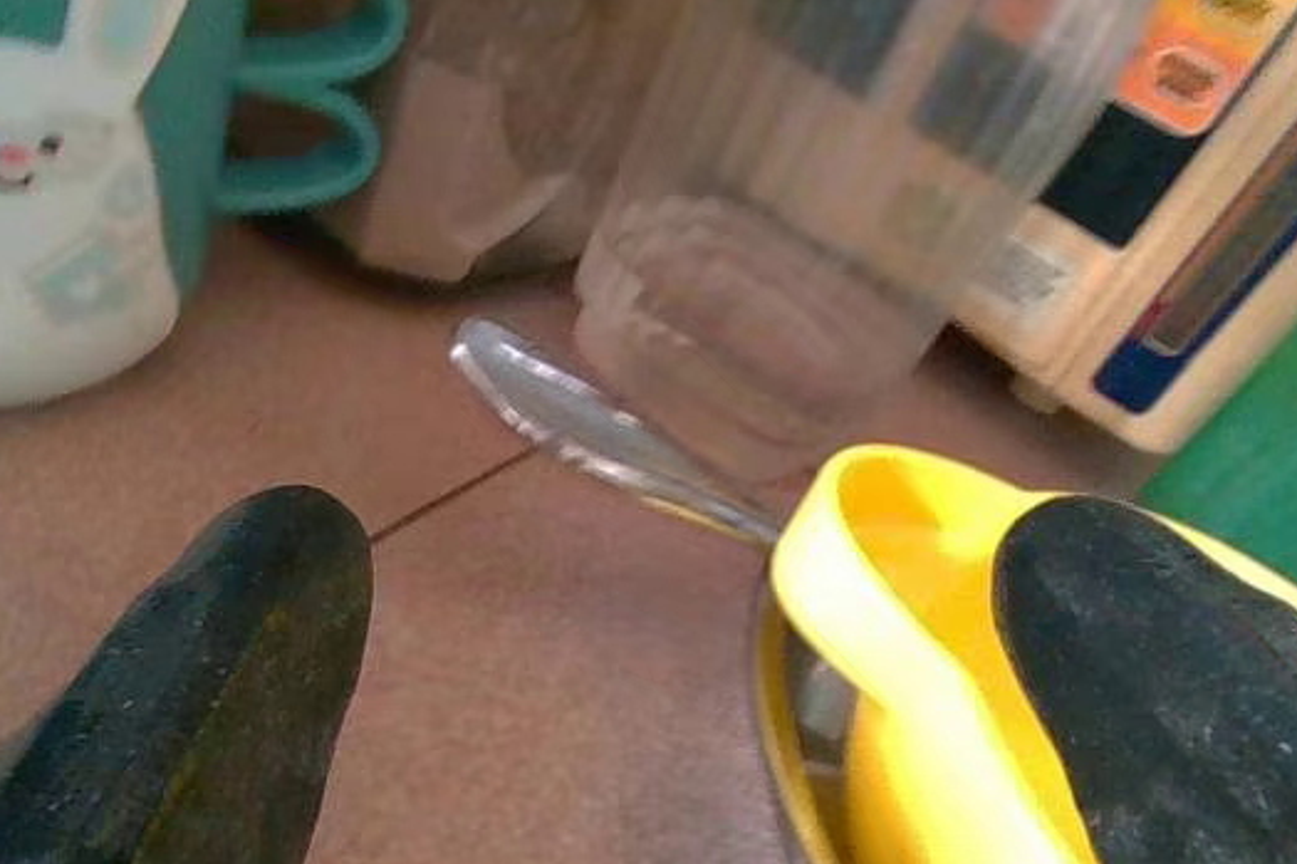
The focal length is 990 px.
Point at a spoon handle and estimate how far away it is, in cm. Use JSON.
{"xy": [573, 424], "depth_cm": 23.6}
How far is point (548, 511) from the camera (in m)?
0.210
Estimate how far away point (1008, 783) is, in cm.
11.8
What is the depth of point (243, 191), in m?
0.184
